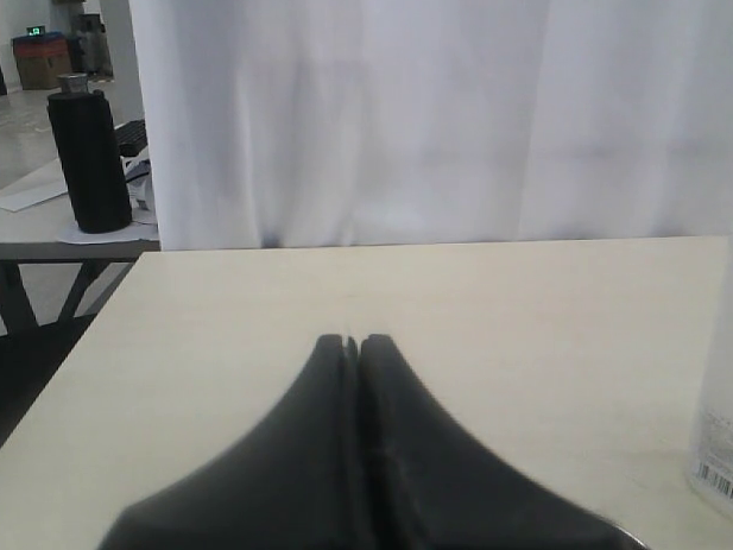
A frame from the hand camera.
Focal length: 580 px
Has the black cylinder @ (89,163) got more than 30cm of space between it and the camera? Yes
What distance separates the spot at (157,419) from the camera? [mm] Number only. 429
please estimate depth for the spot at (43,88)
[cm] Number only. 428.0
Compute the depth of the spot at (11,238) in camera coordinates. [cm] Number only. 73.0
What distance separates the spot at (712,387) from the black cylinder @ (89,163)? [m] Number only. 0.674
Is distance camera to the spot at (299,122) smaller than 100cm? Yes
